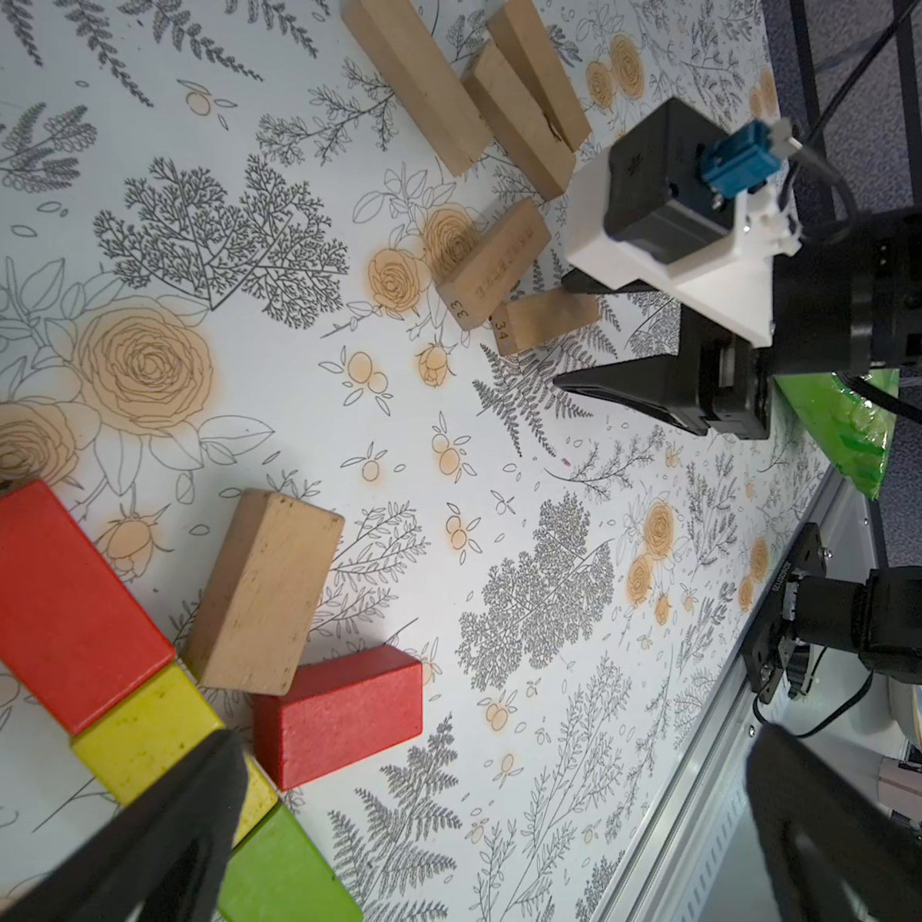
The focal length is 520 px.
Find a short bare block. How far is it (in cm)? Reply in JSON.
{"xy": [261, 596], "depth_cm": 17.0}
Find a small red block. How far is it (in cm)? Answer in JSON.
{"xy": [338, 715], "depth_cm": 18.8}
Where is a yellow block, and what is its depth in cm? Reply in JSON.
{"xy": [141, 738], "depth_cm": 14.8}
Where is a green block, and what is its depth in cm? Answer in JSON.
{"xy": [288, 877], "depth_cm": 17.4}
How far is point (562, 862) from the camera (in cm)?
30.8
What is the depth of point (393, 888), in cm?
23.4
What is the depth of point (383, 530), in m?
0.232
